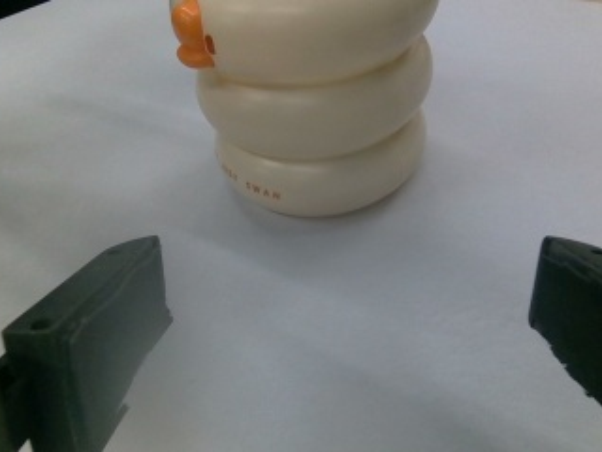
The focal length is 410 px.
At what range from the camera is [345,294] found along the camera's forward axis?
159mm

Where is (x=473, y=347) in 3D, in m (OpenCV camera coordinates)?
(0.059, 0.041, 0.138)

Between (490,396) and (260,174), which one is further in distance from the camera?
(260,174)

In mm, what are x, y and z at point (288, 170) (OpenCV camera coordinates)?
(-5, -22, 165)

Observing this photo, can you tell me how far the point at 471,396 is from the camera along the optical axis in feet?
0.416

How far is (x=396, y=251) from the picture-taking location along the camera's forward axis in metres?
0.170

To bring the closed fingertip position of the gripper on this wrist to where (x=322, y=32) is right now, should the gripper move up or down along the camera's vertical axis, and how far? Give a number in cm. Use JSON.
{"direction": "up", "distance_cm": 6.5}

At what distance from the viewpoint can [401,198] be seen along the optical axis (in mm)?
191

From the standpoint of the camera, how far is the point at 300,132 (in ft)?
0.492

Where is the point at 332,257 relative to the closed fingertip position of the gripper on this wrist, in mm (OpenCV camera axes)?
(2, 7, 60)

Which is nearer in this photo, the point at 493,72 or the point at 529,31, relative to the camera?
the point at 493,72

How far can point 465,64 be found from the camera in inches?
10.62

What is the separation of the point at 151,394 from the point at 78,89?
268 millimetres

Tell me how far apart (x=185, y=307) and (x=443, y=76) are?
0.704 ft

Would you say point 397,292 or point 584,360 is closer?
point 584,360

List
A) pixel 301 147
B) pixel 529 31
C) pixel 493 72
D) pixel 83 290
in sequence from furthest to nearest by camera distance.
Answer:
pixel 529 31
pixel 493 72
pixel 301 147
pixel 83 290

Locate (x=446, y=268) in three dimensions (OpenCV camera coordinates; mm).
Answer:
(58, 17, 161)

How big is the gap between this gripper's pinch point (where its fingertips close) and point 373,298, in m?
0.051

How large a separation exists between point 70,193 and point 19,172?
49 mm

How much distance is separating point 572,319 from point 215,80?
0.134 metres

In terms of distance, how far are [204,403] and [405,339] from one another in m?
0.072

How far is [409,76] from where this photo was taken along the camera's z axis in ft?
0.494

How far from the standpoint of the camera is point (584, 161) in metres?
0.193

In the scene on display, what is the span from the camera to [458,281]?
156 mm

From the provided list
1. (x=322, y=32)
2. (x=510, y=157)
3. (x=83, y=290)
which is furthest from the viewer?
(x=510, y=157)

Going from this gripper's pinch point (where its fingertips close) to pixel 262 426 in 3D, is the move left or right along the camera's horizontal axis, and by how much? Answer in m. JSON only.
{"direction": "left", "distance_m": 0.023}
